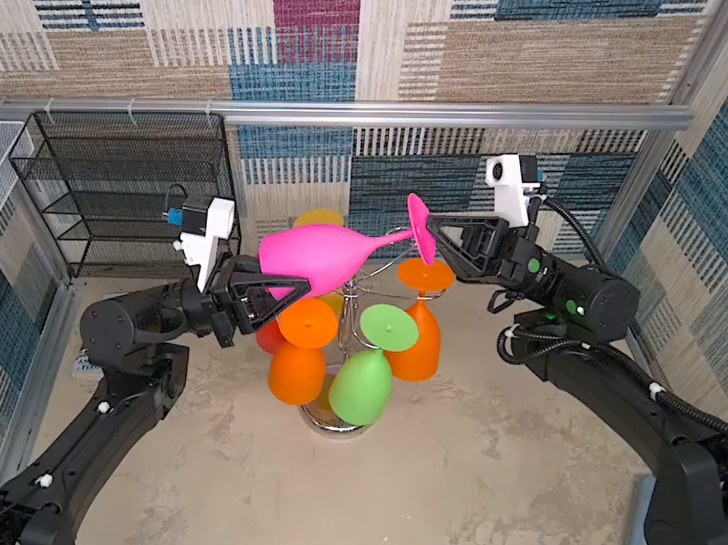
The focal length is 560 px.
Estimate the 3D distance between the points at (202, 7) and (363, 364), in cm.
59.0
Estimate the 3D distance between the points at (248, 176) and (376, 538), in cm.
70.6
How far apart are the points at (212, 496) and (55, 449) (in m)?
0.450
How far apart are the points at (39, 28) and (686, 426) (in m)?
1.003
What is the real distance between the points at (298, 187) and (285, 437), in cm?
50.1
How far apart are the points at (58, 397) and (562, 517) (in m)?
0.893
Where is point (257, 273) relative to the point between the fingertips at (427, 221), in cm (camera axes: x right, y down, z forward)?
-18.0, 5.5, -0.8
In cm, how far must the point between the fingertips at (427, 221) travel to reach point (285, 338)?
22.0
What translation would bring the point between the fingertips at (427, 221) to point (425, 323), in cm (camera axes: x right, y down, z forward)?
3.9, 11.0, 20.1
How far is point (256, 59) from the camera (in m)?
0.918
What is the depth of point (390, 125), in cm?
102.8
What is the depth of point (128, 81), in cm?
93.6
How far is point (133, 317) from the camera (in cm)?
52.7
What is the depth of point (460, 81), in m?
0.959
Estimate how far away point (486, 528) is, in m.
0.869
